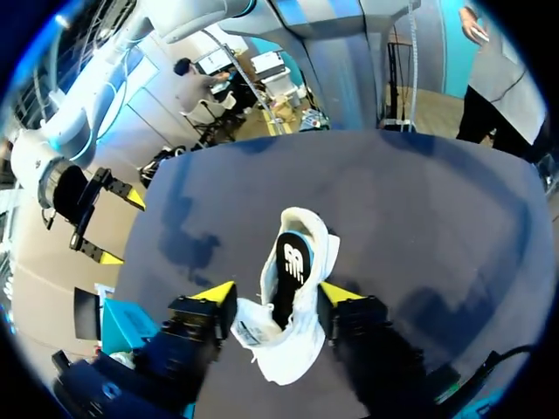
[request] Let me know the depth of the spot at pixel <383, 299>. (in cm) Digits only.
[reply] 24.3
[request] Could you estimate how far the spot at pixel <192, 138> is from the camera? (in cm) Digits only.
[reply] 200.4
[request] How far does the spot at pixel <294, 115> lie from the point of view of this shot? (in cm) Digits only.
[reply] 172.2
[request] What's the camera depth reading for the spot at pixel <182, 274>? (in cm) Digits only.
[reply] 42.9
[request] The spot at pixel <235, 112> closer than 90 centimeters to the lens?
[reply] no
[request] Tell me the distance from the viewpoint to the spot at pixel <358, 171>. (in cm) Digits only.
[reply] 36.0
